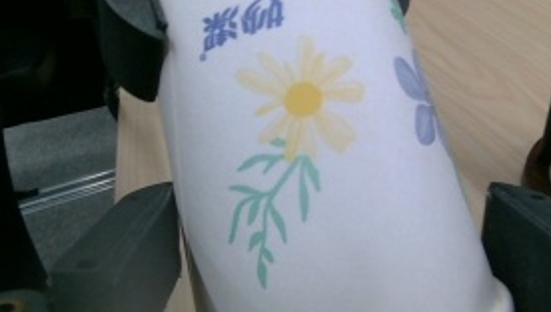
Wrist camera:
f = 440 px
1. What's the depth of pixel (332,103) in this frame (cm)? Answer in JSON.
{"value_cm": 7.2}
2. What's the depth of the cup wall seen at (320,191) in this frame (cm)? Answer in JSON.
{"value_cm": 6.9}
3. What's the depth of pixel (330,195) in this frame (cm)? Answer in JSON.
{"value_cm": 6.9}
